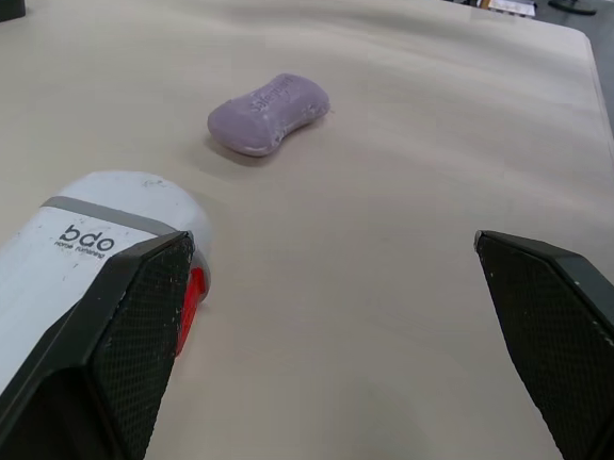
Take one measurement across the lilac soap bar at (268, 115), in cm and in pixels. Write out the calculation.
True size: about 3.5 cm
Opposite edges: (256, 89), (281, 140)
Apparent size = sqrt((281 - 256)^2 + (140 - 89)^2) = 57 px
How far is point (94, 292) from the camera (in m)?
0.067
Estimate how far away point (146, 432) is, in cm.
7.1
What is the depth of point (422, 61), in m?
0.398
